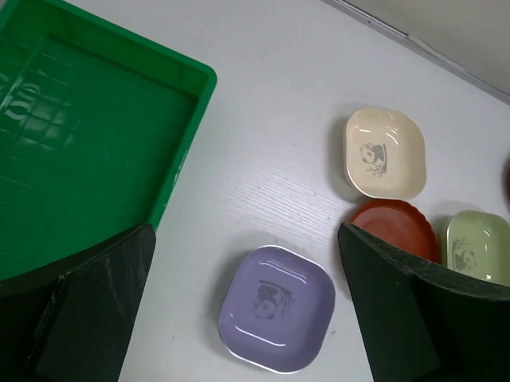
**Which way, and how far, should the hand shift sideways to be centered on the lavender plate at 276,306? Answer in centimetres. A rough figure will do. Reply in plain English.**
With respect to the gripper tips, the lateral displacement of the lavender plate at 276,306 is 3 centimetres right.

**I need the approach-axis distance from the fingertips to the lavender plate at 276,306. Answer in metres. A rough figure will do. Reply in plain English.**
Along the gripper's pointing direction, the lavender plate at 276,306 lies ahead of the fingertips by 0.07 metres.

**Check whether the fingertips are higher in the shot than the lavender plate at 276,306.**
Yes.

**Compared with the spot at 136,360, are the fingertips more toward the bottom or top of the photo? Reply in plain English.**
The fingertips are closer to the top edge than the spot at 136,360.

